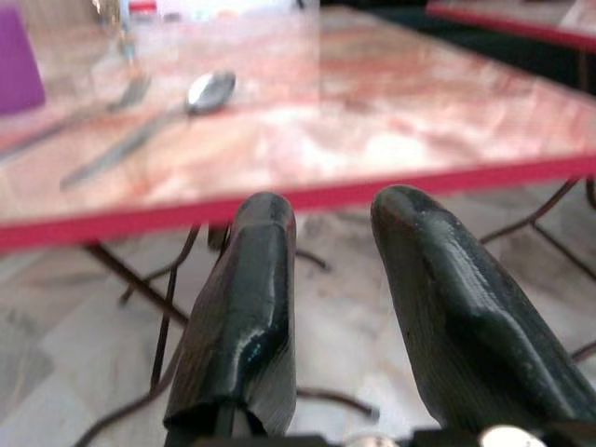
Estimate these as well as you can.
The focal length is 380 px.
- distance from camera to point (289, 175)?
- Measured from the camera, point (289, 175) is 23.6cm away.
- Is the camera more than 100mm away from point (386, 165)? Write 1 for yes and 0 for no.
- 1
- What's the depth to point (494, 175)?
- Point (494, 175) is at a depth of 23.8cm.
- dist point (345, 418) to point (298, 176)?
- Point (345, 418) and point (298, 176) sit about 72.9cm from each other.
